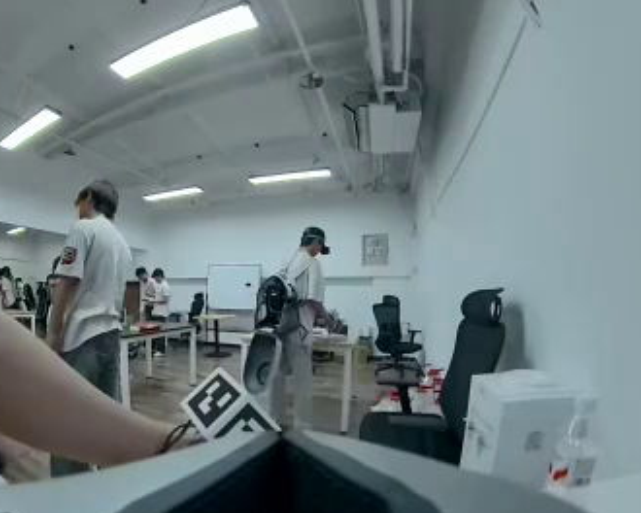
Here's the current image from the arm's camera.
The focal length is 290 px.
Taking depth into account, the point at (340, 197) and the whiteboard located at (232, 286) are 2.5 m apart.
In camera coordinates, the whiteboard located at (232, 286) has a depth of 5.2 m.
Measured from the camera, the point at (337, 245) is 5.0 m away.
